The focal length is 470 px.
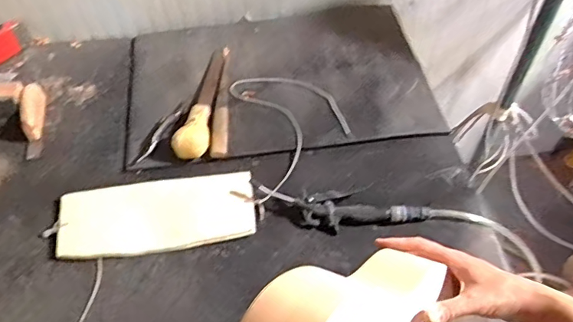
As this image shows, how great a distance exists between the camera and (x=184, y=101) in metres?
1.04

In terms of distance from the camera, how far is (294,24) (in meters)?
1.12

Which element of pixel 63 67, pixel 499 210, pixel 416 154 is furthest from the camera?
pixel 499 210

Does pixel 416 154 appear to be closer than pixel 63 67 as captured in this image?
Yes

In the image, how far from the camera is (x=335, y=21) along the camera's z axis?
3.578ft

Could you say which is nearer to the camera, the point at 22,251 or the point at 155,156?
the point at 22,251

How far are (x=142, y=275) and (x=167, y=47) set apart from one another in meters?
0.54

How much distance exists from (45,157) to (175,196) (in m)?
0.30

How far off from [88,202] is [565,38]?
49.22 inches

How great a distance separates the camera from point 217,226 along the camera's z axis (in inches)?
33.77

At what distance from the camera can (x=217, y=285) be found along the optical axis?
0.79m

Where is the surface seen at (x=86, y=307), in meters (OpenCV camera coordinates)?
(-0.329, 0.241, 0.780)

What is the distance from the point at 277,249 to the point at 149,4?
0.73 metres

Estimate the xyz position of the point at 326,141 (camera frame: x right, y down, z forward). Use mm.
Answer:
(81, -39, 952)

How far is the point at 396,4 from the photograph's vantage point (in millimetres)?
1371

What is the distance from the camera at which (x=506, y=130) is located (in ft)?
4.47

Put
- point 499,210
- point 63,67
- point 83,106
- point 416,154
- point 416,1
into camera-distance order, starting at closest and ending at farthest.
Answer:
point 416,154 → point 83,106 → point 63,67 → point 416,1 → point 499,210

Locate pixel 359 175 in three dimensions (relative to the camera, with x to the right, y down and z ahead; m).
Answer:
(0.144, 0.028, 0.935)

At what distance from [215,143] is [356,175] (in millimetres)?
285

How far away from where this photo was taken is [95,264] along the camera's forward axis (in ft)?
2.69

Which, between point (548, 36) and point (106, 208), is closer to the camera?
point (106, 208)

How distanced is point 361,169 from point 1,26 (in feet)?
3.04

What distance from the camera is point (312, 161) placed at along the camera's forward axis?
939 millimetres
